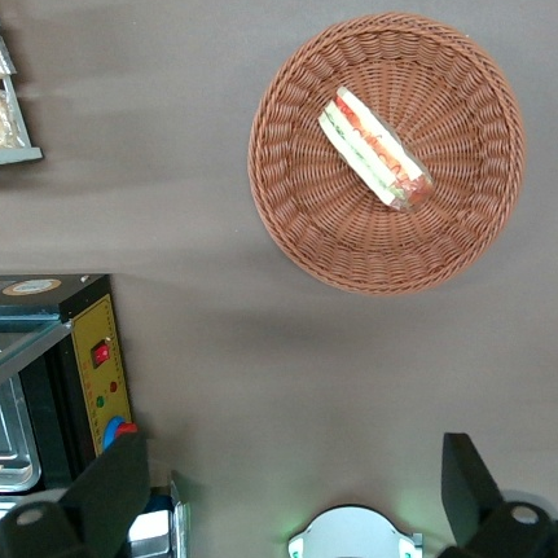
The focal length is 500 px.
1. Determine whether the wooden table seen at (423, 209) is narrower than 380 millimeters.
not in frame
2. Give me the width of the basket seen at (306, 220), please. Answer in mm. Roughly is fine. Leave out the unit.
291
